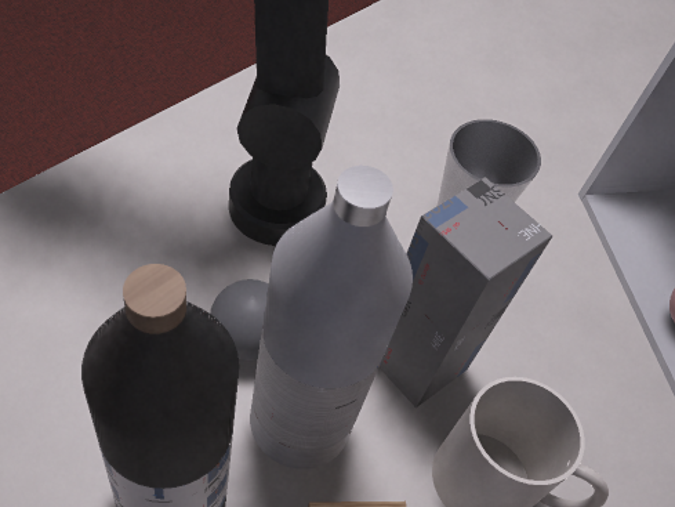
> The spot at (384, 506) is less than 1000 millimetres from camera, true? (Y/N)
Y
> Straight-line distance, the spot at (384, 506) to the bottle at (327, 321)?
185 millimetres
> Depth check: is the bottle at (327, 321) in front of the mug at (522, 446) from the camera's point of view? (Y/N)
Y
